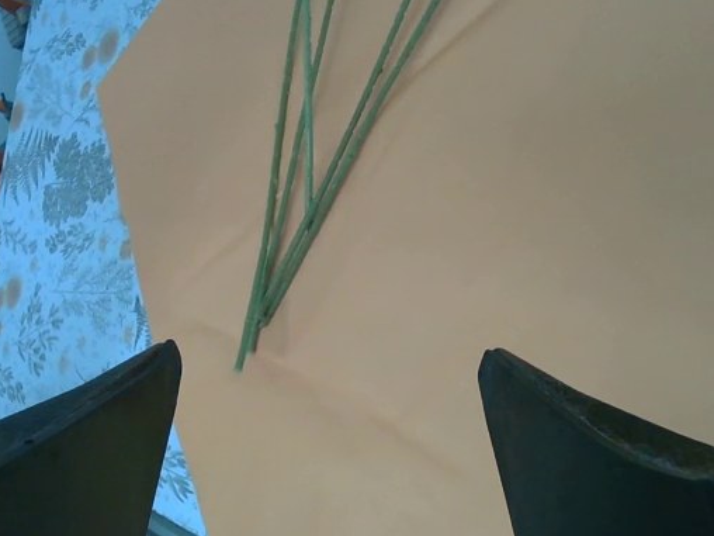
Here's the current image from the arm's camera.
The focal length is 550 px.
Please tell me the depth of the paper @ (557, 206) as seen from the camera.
28.6 cm

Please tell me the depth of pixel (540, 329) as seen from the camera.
28.0 cm

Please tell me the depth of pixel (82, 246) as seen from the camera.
55.8 cm

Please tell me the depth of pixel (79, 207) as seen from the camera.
57.4 cm

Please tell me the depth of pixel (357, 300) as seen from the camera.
34.7 cm

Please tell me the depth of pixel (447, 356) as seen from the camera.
30.6 cm

